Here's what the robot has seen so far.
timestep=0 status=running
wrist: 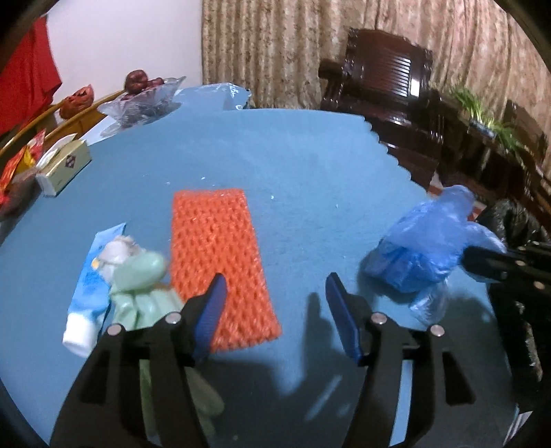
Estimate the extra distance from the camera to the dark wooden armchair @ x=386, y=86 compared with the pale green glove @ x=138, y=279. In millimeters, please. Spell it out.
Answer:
one thousand one hundred twenty-five millimetres
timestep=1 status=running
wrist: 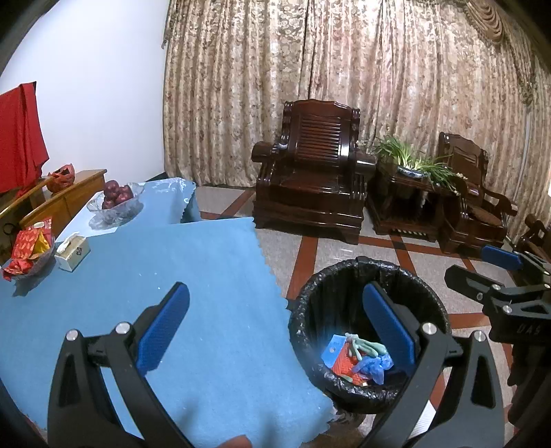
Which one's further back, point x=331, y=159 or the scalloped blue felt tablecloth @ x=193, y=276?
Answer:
point x=331, y=159
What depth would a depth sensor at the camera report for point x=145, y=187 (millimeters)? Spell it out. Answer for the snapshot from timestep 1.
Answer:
nine hundred seventy-seven millimetres
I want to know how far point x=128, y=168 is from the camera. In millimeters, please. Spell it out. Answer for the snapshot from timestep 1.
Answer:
one thousand eight hundred forty-six millimetres
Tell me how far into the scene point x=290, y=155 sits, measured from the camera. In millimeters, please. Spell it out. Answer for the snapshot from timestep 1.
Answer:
one thousand eight hundred sixty-four millimetres
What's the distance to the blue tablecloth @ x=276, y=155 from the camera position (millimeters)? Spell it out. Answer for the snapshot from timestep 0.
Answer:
two hundred sixty-seven millimetres
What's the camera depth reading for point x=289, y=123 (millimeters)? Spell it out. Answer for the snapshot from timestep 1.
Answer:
one thousand eight hundred five millimetres
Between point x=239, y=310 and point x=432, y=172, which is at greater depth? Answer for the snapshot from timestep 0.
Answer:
point x=432, y=172
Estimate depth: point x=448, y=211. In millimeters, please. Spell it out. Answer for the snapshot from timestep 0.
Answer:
one hundred nine millimetres
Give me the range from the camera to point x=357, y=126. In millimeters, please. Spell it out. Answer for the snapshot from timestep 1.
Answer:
one thousand six hundred fifty-two millimetres
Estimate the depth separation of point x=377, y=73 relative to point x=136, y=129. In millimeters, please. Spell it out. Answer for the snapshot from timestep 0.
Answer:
eight hundred twenty-eight millimetres
